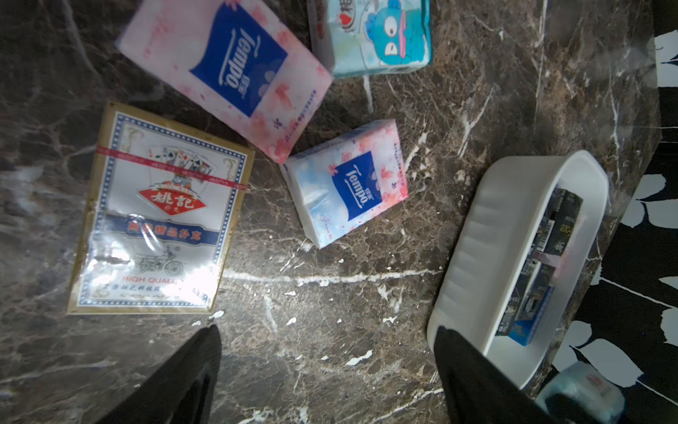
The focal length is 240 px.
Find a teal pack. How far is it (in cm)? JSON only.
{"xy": [368, 36], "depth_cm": 12.6}
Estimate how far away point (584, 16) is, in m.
0.27
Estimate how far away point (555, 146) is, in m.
0.32
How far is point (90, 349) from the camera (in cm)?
12.5
